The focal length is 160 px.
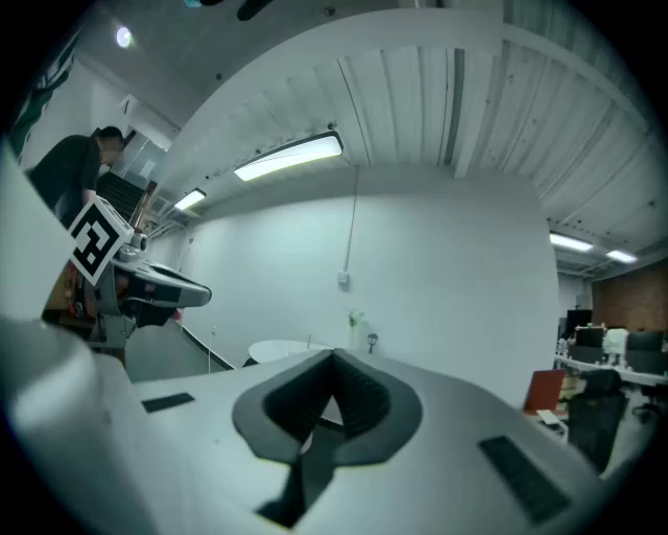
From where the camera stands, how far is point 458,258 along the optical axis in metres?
1.039

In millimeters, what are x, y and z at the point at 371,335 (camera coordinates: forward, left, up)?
(1079, -260, -477)

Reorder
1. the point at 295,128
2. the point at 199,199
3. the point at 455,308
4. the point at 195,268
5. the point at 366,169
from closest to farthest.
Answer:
the point at 455,308, the point at 295,128, the point at 366,169, the point at 199,199, the point at 195,268

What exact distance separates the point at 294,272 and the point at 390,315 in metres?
0.976

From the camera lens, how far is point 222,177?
1.901m

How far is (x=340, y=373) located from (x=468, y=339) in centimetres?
131.0

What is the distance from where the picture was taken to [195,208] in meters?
2.795

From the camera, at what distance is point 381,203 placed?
138.6 cm

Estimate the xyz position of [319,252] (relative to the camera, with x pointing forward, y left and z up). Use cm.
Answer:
(149.3, 14.7, 17.3)

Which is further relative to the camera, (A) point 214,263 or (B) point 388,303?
(A) point 214,263

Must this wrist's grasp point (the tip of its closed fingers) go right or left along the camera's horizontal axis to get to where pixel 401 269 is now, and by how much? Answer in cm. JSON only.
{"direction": "right", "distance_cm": 53.0}

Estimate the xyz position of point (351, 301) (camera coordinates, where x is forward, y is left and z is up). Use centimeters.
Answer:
(127.0, -13.1, -25.5)

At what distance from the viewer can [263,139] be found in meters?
1.315

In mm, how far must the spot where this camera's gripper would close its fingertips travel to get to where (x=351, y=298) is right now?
1191

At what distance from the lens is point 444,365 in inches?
35.36

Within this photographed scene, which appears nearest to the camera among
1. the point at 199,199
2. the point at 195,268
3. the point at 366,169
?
the point at 366,169

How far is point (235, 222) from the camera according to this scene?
220.5 cm

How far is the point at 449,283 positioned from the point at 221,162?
2918 millimetres

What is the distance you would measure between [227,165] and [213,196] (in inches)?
45.48

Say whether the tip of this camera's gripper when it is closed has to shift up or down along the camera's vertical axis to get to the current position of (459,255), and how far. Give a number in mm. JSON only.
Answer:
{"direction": "up", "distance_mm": 170}

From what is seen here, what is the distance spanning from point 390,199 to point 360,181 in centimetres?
41.4

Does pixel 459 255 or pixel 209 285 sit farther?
pixel 209 285

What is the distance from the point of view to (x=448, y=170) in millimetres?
1217

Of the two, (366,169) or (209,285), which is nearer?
(366,169)

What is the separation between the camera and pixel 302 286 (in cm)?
146.9

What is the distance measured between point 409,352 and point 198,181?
3.668 meters

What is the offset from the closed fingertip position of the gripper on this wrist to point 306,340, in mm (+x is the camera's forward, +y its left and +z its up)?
(1213, 250, -567)
